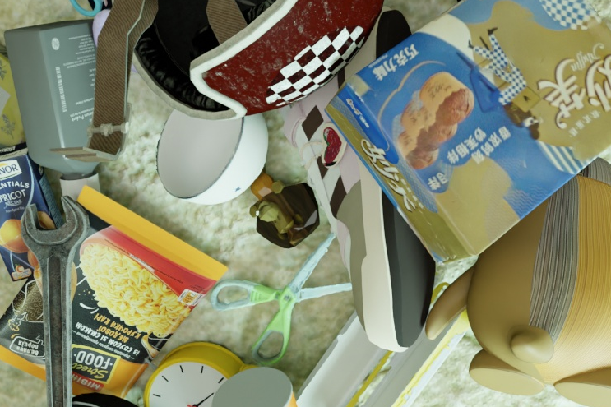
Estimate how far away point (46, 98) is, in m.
0.69
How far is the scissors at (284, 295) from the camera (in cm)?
74.0
